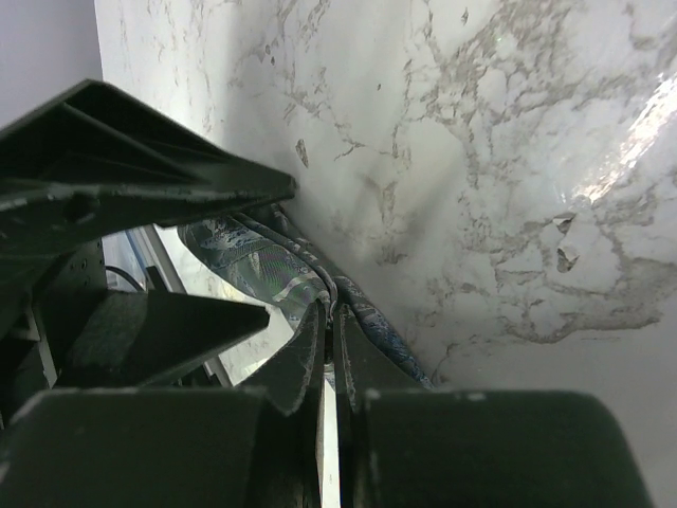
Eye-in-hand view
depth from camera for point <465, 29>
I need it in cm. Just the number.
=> 9
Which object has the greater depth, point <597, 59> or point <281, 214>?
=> point <281, 214>
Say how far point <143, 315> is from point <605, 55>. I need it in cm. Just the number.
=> 19
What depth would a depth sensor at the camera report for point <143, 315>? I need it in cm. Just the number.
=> 19
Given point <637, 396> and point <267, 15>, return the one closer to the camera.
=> point <637, 396>
